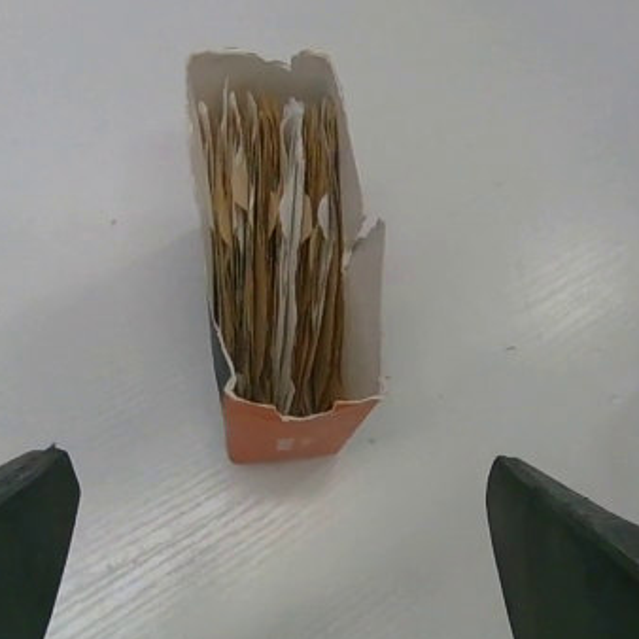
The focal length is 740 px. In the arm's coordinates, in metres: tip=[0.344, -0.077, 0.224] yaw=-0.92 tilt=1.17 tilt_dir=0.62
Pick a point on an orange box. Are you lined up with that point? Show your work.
Orange box: pixel (259, 431)
Going straight down, the gripper lands at: (259, 538)
Error right in the picture ~ -0.004 m
Error up in the picture ~ 0.032 m
Picture right, in the arm's axes = (cos(yaw), sin(yaw)) = (cos(-0.92), sin(-0.92)) = (0.606, -0.796)
Picture up, in the arm's axes = (-sin(yaw), cos(yaw)) = (0.796, 0.606)
Move = error right * picture right + error up * picture up = -0.004 * (0.606, -0.796) + 0.032 * (0.796, 0.606) = (0.023, 0.023) m
Goal = tip + move = (0.344, -0.077) + (0.023, 0.023) = (0.367, -0.054) m
Distance to move = sqrt(0.023**2 + 0.023**2) = 0.033 m
Lined up (within 0.02 m)? 0.033 >= 0.02, so no
